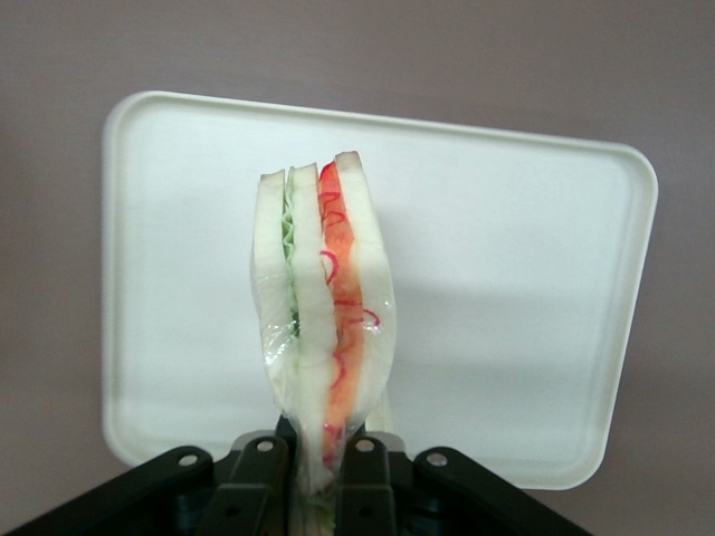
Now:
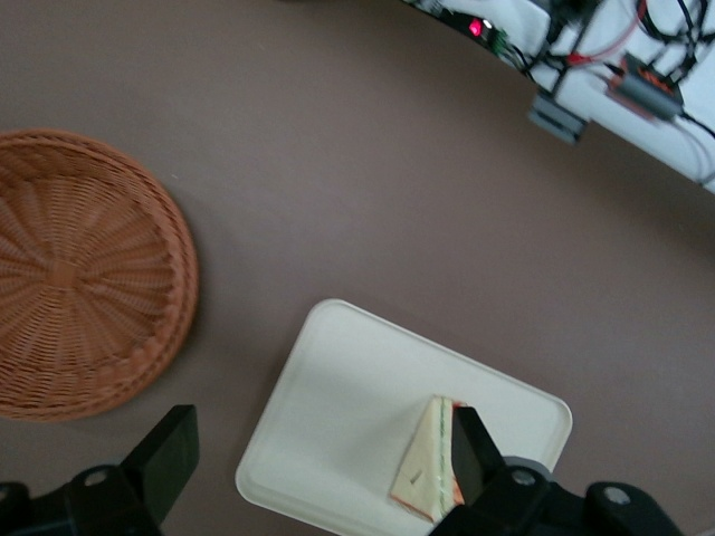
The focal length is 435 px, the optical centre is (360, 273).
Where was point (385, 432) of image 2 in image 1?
hidden
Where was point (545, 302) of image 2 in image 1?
out of view
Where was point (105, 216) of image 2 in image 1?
out of view
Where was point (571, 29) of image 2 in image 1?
out of view
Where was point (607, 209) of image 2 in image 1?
out of view
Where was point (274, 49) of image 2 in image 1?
out of view
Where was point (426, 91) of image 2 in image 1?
out of view
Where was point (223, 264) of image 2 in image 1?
out of view
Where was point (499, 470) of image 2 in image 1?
on the gripper
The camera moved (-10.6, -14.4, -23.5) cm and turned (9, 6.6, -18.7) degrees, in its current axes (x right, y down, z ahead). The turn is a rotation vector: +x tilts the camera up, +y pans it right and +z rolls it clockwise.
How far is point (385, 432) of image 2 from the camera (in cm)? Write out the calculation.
Match in image 1: hidden, so can't triangulate
Depth ≈ 53.8 cm
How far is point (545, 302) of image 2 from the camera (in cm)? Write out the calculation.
Match in image 1: out of view, so can't triangulate
Depth ≈ 56.3 cm
